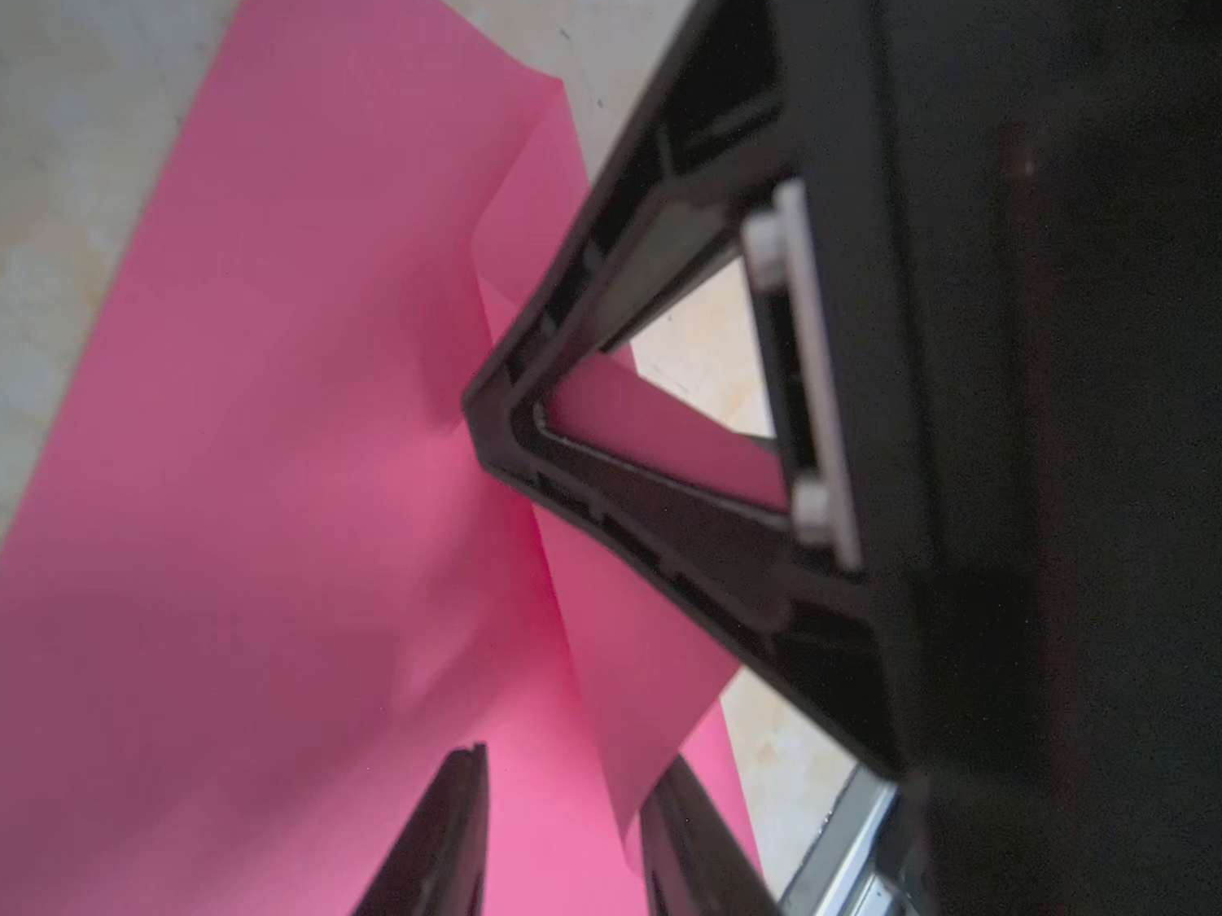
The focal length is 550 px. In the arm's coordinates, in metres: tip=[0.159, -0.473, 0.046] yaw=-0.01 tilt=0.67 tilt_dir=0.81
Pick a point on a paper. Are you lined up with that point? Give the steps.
Paper: at (272, 595)
Spot straight below the gripper: (480, 692)
Gap right in the picture ≈ -0.041 m
Gap up in the picture ≈ 0.025 m
Picture right, in the arm's axes = (cos(yaw), sin(yaw)) = (cos(-0.01), sin(-0.01)) = (1.000, -0.010)
Picture up, in the arm's axes = (-sin(yaw), cos(yaw)) = (0.010, 1.000)
Move = gap right * picture right + gap up * picture up = -0.041 * (1.000, -0.010) + 0.025 * (0.010, 1.000) = (-0.041, 0.025) m
Target = tip + move = (0.159, -0.473) + (-0.041, 0.025) = (0.118, -0.448) m
Length of the move = sqrt((-0.041)^2 + 0.025^2) = 0.048 m
Lined up (within 0.02 m)? 0.048 >= 0.02, so no
